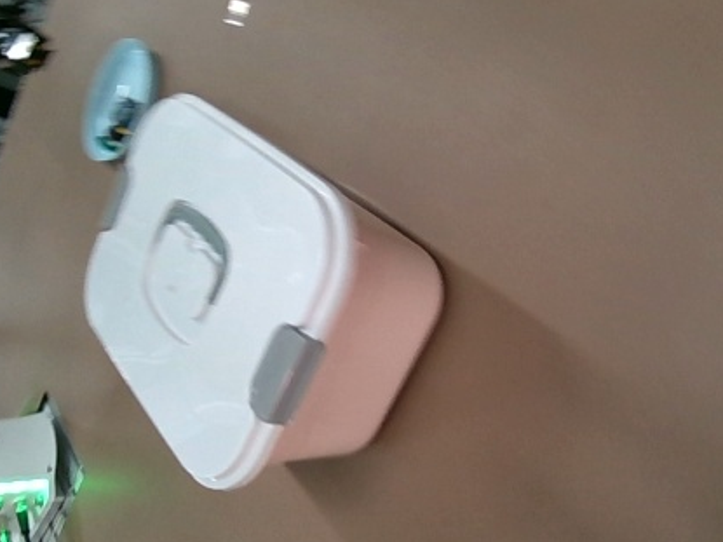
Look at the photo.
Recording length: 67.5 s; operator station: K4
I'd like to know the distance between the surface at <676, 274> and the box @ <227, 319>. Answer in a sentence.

The distance is about 316mm.

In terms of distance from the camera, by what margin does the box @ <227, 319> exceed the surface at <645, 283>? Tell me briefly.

Something like 67mm.

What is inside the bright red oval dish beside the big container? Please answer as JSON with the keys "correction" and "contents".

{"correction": "the oval dish is light blue, not red", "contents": "some small dark and coloured items, too blurry to identify"}

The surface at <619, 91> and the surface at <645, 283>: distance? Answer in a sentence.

I'd say 144mm.

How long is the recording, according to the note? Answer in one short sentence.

The recording is 67.5 s long.

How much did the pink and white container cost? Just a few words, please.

Can't tell from the photo.

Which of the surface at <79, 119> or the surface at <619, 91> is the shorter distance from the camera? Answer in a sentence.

The surface at <619, 91> is nearer.

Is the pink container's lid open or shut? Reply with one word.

Shut

